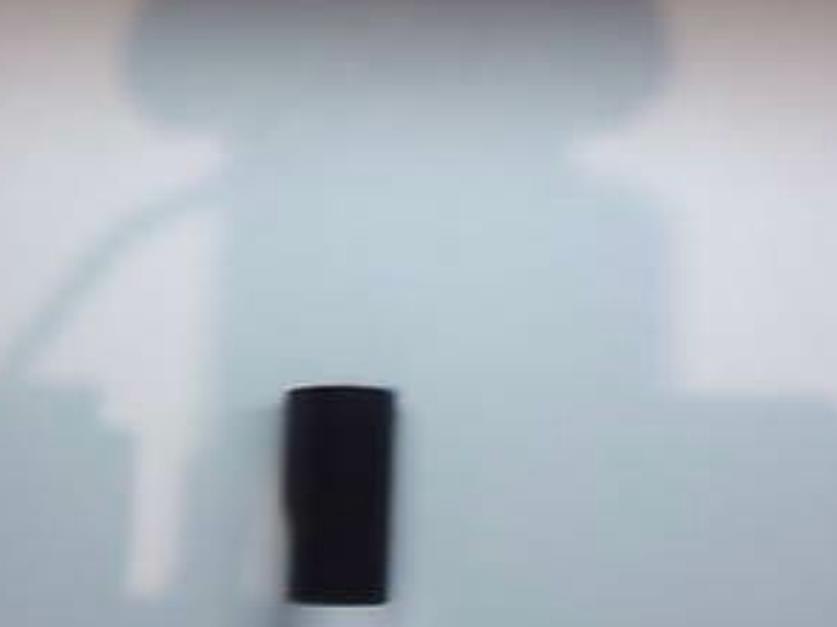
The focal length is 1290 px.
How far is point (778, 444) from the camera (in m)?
0.20
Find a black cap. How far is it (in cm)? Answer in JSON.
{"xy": [341, 426], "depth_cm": 18.5}
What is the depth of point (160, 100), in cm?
20.8
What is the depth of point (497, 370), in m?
0.20
